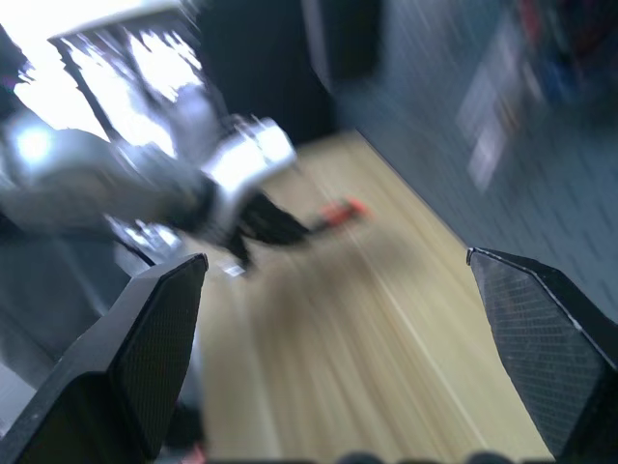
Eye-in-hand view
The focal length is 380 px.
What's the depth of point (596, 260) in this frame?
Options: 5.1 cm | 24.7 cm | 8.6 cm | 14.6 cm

24.7 cm

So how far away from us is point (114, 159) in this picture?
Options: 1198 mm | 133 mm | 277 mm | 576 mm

277 mm

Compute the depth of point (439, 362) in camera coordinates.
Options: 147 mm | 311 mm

311 mm

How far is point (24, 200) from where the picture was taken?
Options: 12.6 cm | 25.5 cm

25.5 cm

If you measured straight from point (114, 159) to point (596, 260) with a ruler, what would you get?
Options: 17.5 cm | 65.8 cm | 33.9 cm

33.9 cm

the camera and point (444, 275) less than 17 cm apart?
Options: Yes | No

No

